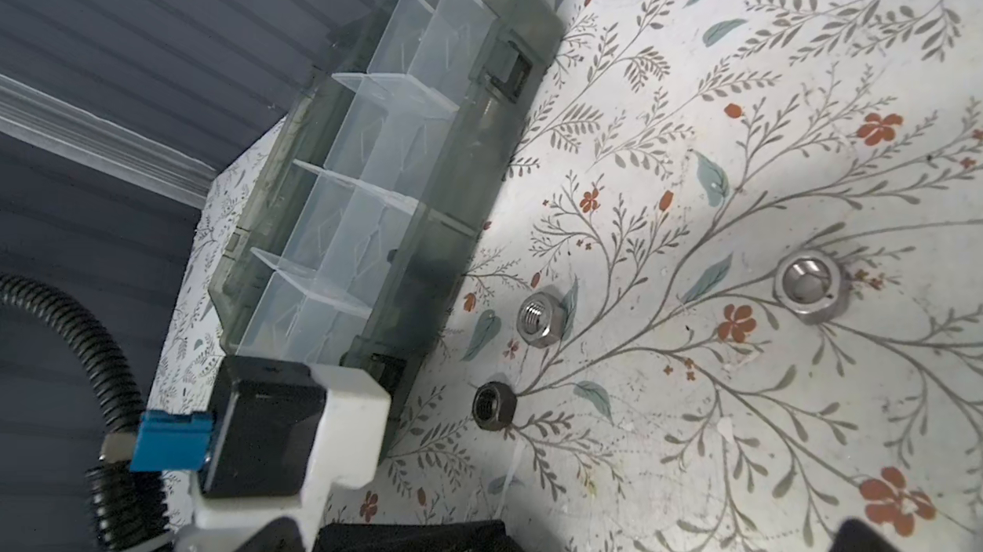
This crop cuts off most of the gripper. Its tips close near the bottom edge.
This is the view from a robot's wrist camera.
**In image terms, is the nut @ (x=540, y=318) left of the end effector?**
yes

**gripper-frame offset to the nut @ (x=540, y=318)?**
left by 0.4 inches, down by 2.6 inches, forward by 6.5 inches

